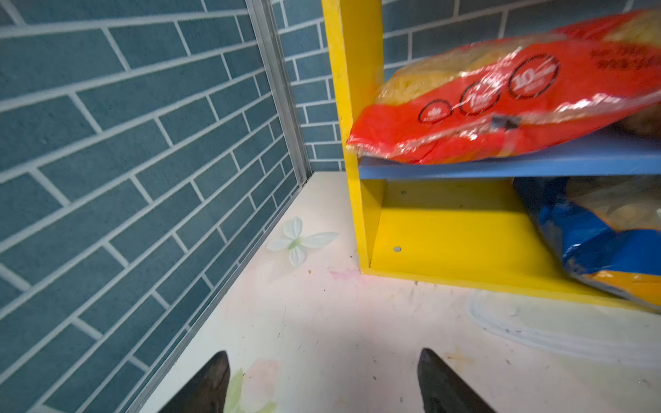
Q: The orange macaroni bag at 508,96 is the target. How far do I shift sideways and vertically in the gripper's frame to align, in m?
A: Right 0.116 metres; up 0.090 metres
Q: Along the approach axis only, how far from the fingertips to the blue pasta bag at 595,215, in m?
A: Approx. 0.133 metres
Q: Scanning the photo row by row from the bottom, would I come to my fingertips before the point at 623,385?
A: No
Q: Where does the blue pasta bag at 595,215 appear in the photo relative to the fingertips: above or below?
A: Above
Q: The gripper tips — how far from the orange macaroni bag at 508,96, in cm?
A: Approx. 17.5 centimetres
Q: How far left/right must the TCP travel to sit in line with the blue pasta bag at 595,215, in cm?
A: Right 25.8 centimetres
